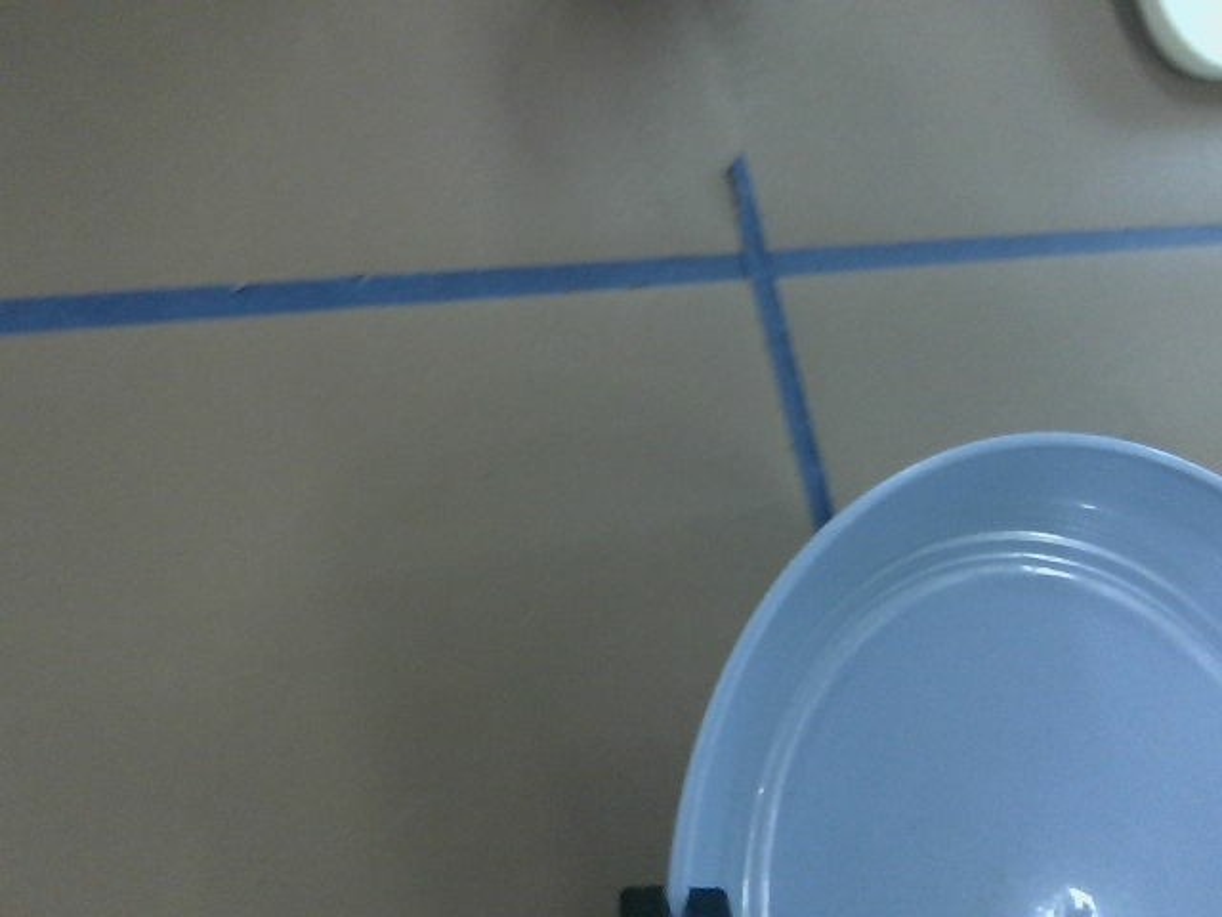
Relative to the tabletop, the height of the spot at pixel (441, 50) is 0.0 in.
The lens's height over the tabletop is 9.7 in.
